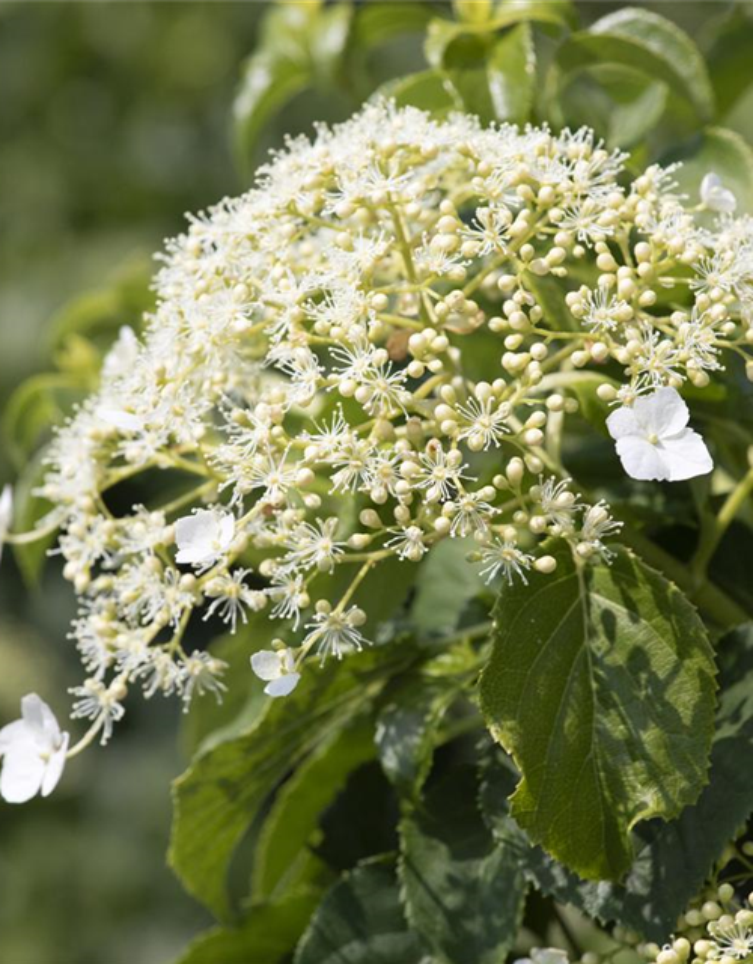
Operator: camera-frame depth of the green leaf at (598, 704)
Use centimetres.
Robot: 50.1 centimeters
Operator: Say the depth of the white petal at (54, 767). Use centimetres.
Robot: 53.0 centimeters
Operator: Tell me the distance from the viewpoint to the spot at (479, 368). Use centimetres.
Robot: 57.4 centimeters
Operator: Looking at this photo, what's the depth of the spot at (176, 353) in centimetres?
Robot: 54.3 centimeters
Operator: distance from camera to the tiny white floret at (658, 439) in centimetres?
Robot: 48.0 centimeters
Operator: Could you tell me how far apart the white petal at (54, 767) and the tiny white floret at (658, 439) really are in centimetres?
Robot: 17.4 centimeters
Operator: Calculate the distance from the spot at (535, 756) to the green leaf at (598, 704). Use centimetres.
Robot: 2.0 centimeters
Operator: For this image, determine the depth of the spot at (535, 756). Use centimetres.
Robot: 49.8 centimeters
